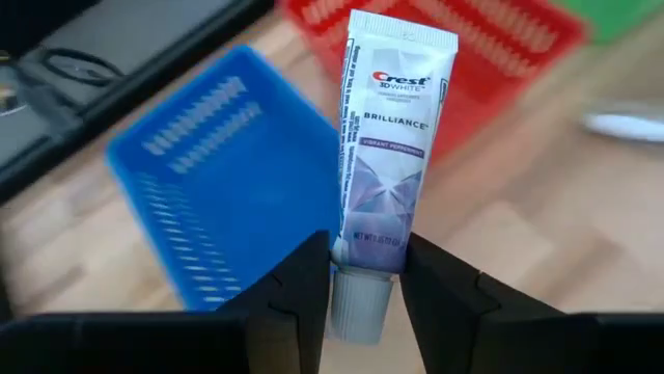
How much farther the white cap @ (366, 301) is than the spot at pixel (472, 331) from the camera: 4.1 cm.
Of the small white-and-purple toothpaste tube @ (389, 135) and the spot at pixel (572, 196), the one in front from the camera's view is the small white-and-purple toothpaste tube @ (389, 135).
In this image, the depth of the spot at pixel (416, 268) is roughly 8.6 cm.
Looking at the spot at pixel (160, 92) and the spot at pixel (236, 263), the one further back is the spot at pixel (160, 92).
